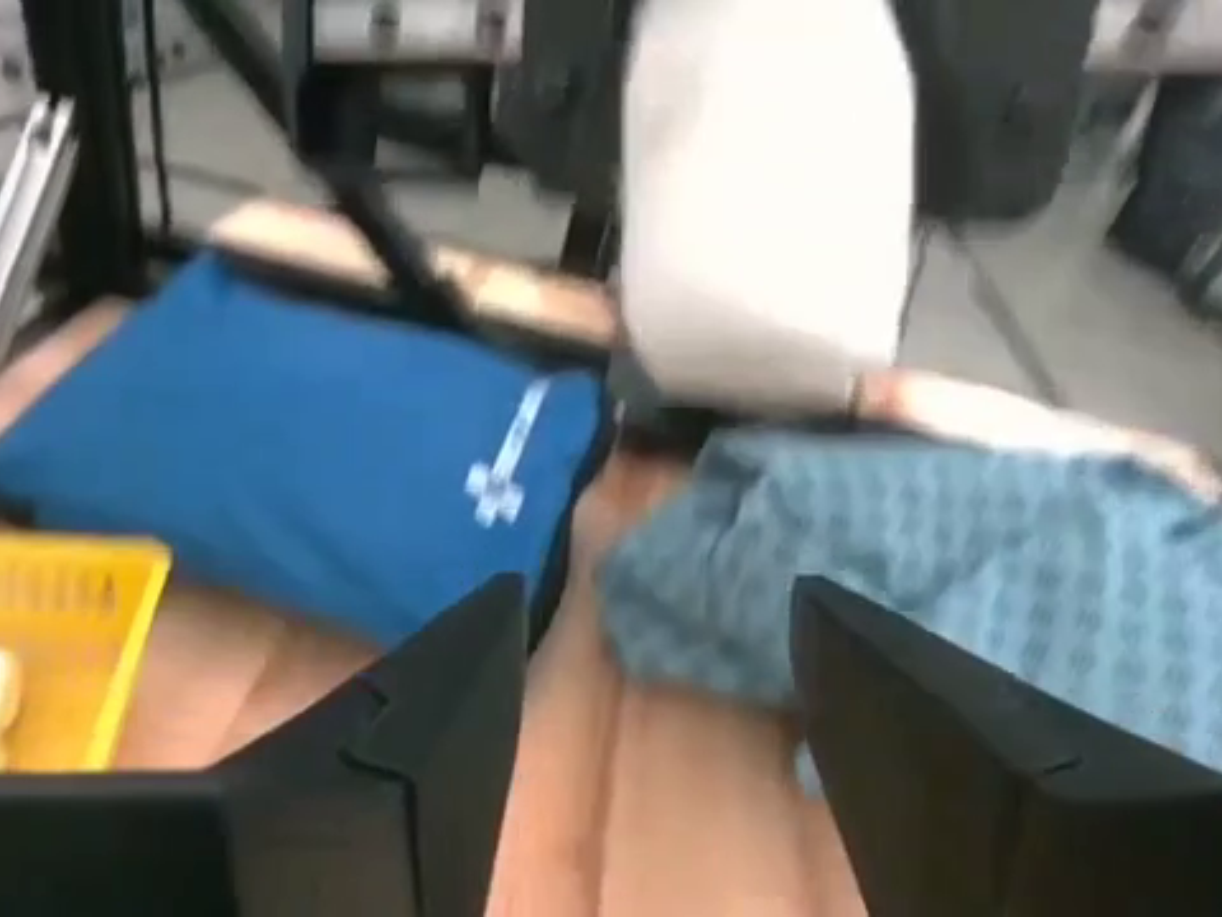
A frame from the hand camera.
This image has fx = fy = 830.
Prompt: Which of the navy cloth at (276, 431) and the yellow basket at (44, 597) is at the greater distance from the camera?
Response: That would be the navy cloth.

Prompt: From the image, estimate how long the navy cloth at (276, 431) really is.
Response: About 21.1cm.

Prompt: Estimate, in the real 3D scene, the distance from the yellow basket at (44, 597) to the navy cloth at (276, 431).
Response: Straight line: 9.5cm.

